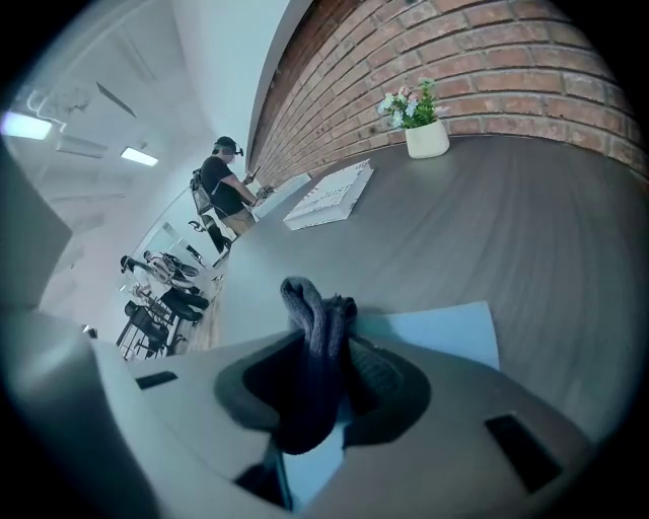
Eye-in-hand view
> Which is farther from the spot the photo was taken from, the blue cover at (x=437, y=330) or the spot at (x=233, y=340)? Answer in a sentence.
I think the spot at (x=233, y=340).
> The spot at (x=425, y=258) or the cloth at (x=310, y=305): which one is nearer the camera? Answer in a sentence.
That would be the cloth at (x=310, y=305).
> Check which of the spot at (x=256, y=150) and the spot at (x=220, y=286) is farther from the camera. Answer in a sentence.
I think the spot at (x=220, y=286).
> Depth of the spot at (x=312, y=371) from the viewer, in m? A rough figure will do. Tell me briefly.
Estimated at 0.08 m.
